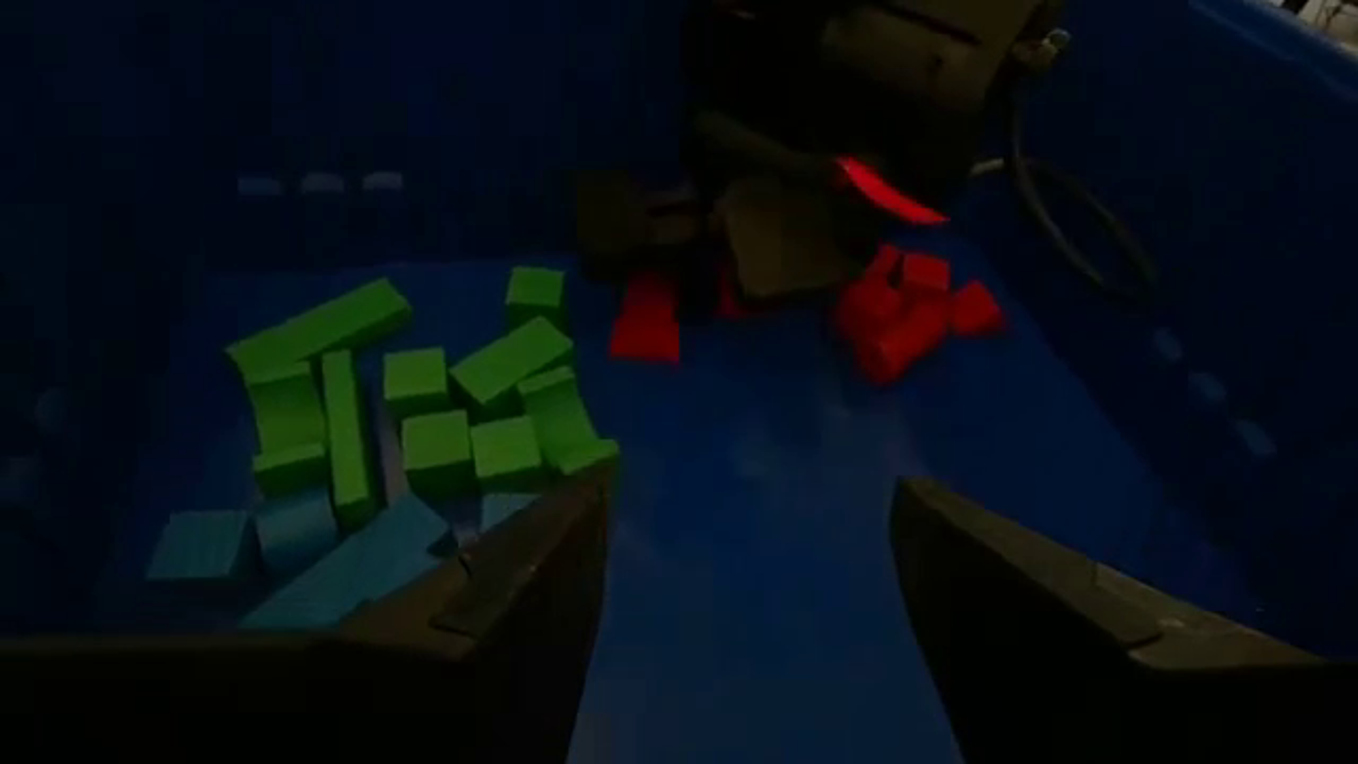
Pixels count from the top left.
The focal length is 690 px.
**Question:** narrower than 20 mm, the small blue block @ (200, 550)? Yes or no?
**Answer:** no

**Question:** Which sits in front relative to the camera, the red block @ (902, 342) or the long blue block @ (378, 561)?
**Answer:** the long blue block

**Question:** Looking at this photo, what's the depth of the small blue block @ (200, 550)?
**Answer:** about 271 mm

